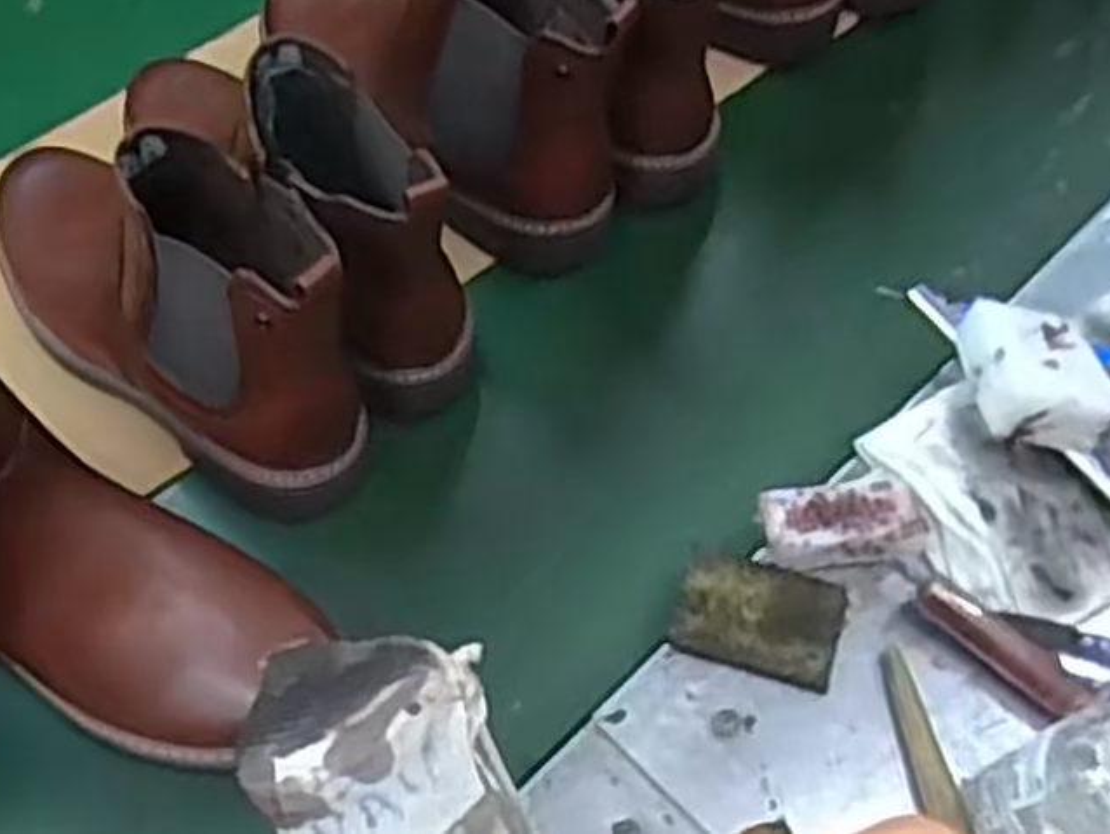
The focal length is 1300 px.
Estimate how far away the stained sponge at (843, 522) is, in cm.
57.6
